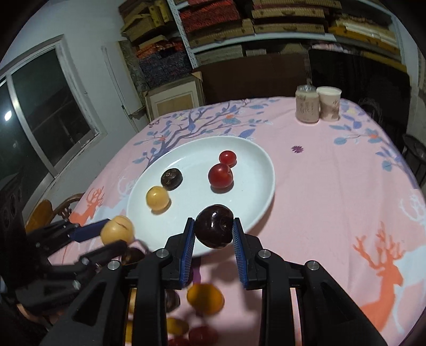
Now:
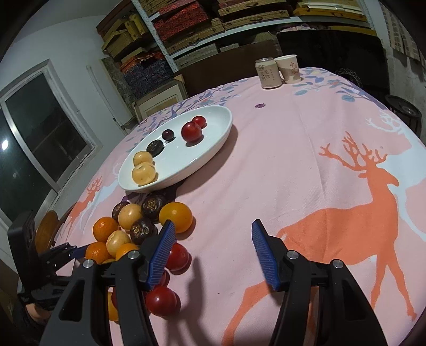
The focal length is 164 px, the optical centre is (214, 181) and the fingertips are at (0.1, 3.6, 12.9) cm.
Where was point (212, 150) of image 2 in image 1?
[252, 221]
